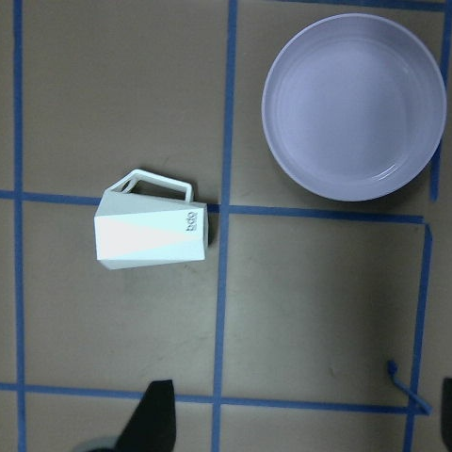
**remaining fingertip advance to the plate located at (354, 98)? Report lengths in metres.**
Ignoring sideways offset, the plate located at (354, 98) is ahead of the fingertips along the gripper's pointing direction by 0.346 m.

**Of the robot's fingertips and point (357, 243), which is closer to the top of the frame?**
Point (357, 243) is nearer the top of the frame than the robot's fingertips.

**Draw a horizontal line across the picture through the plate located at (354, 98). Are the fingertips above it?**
No.

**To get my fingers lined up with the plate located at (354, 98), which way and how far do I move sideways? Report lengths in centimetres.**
The sideways correction needed to align the end effector with the plate located at (354, 98) is 7.5 cm to the right.

